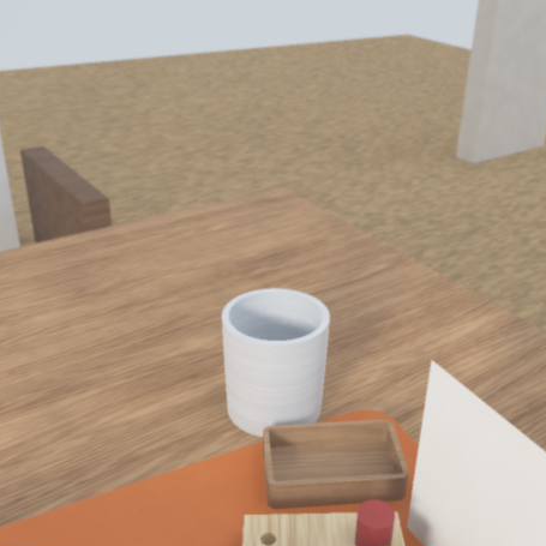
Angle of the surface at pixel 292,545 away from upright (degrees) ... 90 degrees
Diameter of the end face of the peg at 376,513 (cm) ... 1.6 cm
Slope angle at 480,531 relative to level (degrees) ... 90 degrees
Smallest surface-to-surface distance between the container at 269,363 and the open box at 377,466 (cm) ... 0.7 cm
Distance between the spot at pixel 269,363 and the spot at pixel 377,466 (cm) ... 7.9 cm
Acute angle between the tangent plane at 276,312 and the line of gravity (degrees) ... 1 degree
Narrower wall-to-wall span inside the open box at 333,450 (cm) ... 3.8 cm
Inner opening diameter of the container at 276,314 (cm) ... 5.2 cm
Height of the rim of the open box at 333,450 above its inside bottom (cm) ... 1.3 cm
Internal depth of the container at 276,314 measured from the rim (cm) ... 5.8 cm
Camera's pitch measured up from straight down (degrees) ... 62 degrees
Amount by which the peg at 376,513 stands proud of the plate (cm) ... 1.8 cm
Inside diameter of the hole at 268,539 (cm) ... 0.7 cm
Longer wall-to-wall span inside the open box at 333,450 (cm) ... 6.5 cm
